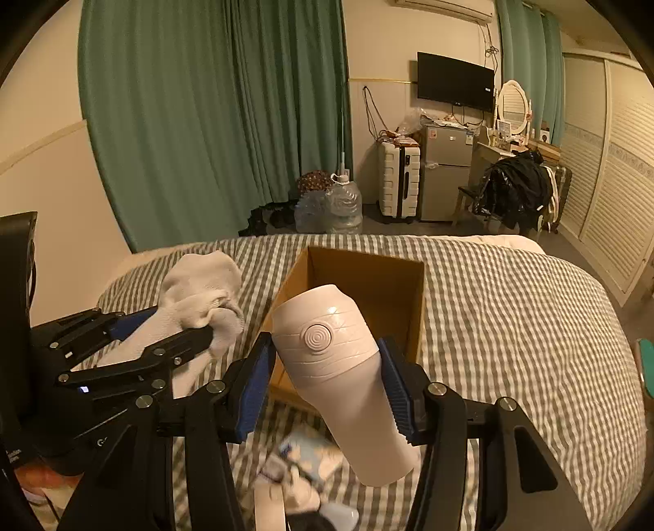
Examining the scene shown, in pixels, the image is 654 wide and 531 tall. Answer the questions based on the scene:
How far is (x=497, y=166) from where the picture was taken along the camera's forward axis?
1.042 meters

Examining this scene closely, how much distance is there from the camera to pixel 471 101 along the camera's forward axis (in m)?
1.528

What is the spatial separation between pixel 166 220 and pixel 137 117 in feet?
1.786

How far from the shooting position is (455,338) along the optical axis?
14.31 inches

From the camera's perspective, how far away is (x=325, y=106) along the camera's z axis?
1.823 metres

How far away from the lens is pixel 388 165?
5.447ft

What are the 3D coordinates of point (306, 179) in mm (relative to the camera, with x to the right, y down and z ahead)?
(-174, -844, 2138)

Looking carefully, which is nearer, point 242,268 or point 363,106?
point 242,268

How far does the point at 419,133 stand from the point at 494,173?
826 mm

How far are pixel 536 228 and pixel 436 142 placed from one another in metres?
0.957

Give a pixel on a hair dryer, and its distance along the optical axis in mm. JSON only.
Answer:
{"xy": [339, 367], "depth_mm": 95}

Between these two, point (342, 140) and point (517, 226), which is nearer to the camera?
point (517, 226)

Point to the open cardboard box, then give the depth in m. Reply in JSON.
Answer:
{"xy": [368, 277], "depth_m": 0.394}

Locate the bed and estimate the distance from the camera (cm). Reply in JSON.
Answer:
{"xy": [511, 326], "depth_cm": 36.6}

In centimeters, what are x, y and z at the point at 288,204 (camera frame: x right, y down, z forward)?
(-35.9, -65.9, 231.1)

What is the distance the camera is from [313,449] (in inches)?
10.04

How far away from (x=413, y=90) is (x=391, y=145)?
656 millimetres

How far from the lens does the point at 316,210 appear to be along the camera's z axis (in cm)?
185.7

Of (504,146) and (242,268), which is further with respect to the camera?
(504,146)

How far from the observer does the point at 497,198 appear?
1.102 meters
